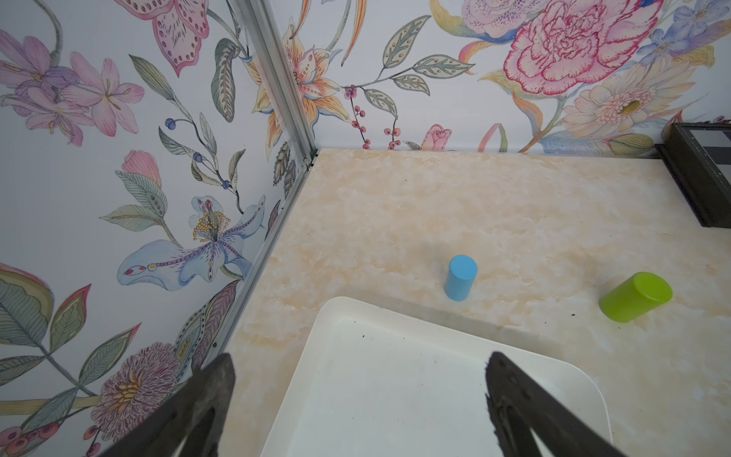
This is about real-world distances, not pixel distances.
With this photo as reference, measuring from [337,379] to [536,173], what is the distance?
1.364ft

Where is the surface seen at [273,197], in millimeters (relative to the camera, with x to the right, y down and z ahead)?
(-175, -47, 505)

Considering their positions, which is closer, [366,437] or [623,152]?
[366,437]

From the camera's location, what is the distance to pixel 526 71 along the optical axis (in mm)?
383

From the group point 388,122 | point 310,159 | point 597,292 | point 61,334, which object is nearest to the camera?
point 61,334

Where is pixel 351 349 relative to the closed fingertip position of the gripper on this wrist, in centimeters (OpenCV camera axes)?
(-1.2, 9.0, 20.8)

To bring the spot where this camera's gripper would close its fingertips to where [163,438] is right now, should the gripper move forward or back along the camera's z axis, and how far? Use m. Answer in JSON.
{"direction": "back", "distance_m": 0.032}

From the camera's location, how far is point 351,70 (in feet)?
1.454

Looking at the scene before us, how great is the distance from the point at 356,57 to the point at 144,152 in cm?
32.9

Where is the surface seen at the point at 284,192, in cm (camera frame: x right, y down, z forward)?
(-16.4, -5.9, 54.4)

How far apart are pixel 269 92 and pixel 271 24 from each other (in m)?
0.096

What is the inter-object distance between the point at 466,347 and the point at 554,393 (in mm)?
88

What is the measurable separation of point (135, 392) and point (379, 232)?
1.126ft

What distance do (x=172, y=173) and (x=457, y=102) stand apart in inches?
17.13

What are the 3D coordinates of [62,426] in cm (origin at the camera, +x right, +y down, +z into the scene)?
(-26.7, 17.1, 22.8)

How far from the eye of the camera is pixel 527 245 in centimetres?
35.0

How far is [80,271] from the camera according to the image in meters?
0.232

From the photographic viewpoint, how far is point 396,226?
0.403 m

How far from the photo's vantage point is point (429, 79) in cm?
42.4

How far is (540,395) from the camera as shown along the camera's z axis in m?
0.072

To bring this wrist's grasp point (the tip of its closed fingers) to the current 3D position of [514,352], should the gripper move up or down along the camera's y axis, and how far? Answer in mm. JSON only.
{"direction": "down", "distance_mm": 67}

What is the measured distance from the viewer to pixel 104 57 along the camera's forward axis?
0.234 m

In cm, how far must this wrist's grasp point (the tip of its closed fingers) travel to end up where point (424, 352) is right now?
22.5

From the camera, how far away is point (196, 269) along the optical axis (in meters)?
0.350

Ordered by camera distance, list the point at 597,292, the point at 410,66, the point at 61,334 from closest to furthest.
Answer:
the point at 61,334
the point at 597,292
the point at 410,66

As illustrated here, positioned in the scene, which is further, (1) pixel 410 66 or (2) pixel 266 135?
(2) pixel 266 135

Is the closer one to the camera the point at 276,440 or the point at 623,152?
the point at 276,440
